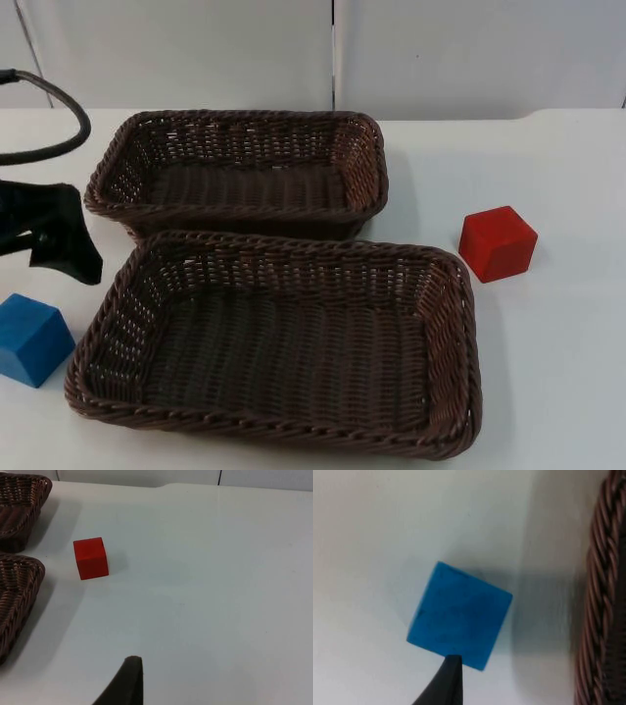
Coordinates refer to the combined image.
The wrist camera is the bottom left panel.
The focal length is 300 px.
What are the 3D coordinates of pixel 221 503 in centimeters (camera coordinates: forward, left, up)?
(67.2, -14.6, 20.7)

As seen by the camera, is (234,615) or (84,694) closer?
(84,694)

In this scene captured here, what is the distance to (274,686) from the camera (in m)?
0.396

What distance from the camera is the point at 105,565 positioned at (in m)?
0.506

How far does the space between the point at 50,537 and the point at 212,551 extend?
1.043 ft

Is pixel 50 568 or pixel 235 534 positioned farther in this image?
pixel 235 534

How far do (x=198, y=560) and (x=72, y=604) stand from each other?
0.239 metres

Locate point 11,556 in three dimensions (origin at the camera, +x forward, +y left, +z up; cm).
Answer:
(46.2, 22.1, 6.2)

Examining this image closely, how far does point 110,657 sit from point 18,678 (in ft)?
0.405

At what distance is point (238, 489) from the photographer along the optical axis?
709mm

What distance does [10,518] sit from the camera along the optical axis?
60.2 centimetres

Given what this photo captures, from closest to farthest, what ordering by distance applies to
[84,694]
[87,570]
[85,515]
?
[84,694], [87,570], [85,515]

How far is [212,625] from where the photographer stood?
1.503 ft

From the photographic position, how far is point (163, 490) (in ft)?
2.312

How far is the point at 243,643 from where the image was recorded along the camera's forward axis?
1.441 feet

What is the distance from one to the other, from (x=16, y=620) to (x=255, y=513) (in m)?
0.518

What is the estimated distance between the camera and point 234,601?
49.1 centimetres
